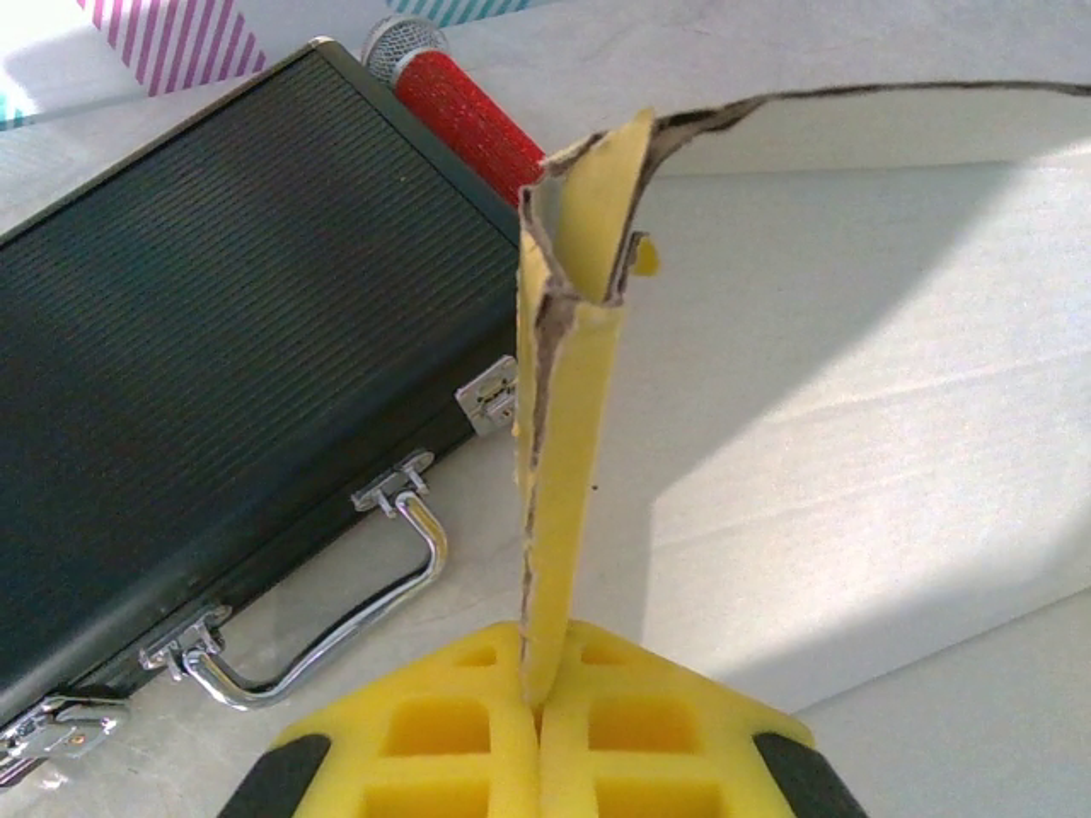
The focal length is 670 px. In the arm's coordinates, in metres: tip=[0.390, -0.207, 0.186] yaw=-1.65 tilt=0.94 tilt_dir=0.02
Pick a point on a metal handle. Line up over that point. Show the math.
Metal handle: at (329, 636)
Going straight down, the gripper lands at: (588, 710)
Error right in the image ≈ -0.103 m
Error up in the image ≈ 0.030 m
Image right, in the arm's axes = (cos(yaw), sin(yaw)) = (cos(-1.65), sin(-1.65)) = (-0.079, -0.997)
Image up, in the arm's axes = (-sin(yaw), cos(yaw)) = (0.997, -0.079)
Move = error right × image right + error up × image up = -0.103 × (-0.079, -0.997) + 0.030 × (0.997, -0.079) = (0.038, 0.100) m
Target = tip + move = (0.390, -0.207) + (0.038, 0.100) = (0.428, -0.107) m
Distance to move = √(0.038² + 0.100²) = 0.107 m
Lined up before the move (within 0.02 m)? 0.107 ≥ 0.02, so no
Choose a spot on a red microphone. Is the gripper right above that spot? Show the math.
Red microphone: at (469, 120)
Going straight down, the gripper lands at: (588, 710)
Error right in the image ≈ -0.048 m
Error up in the image ≈ 0.258 m
Image right, in the arm's axes = (cos(yaw), sin(yaw)) = (cos(-1.65), sin(-1.65)) = (-0.079, -0.997)
Image up, in the arm's axes = (-sin(yaw), cos(yaw)) = (0.997, -0.079)
Move = error right × image right + error up × image up = -0.048 × (-0.079, -0.997) + 0.258 × (0.997, -0.079) = (0.261, 0.027) m
Target = tip + move = (0.390, -0.207) + (0.261, 0.027) = (0.651, -0.180) m
Distance to move = √(0.261² + 0.027²) = 0.262 m
Lined up (within 0.02 m)? 0.262 ≥ 0.02, so no
